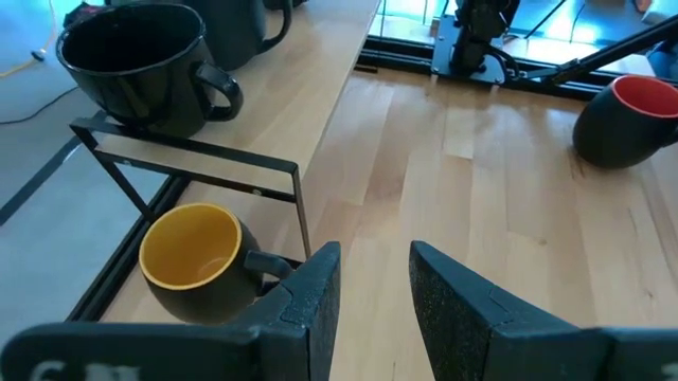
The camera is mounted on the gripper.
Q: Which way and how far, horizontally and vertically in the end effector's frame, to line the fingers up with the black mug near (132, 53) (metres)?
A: left 0.193, up 0.070
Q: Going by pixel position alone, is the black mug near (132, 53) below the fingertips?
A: no
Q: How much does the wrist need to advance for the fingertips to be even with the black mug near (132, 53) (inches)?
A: 8.8
